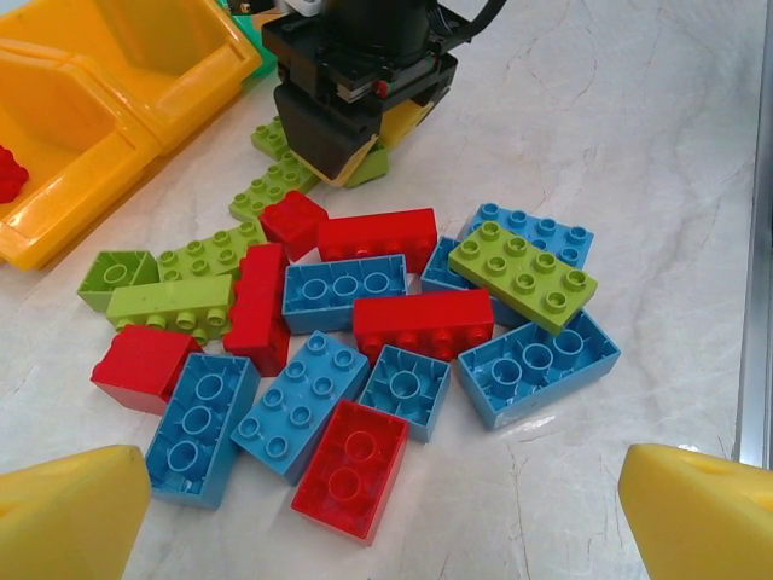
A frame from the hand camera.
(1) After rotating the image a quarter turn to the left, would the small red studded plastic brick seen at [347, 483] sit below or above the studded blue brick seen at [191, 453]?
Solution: Above
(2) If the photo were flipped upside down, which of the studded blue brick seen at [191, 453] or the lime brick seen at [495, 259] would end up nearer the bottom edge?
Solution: The lime brick
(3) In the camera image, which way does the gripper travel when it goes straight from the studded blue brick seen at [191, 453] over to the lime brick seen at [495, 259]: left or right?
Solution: Right
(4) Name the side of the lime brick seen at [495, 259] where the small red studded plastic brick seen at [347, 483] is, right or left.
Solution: Left
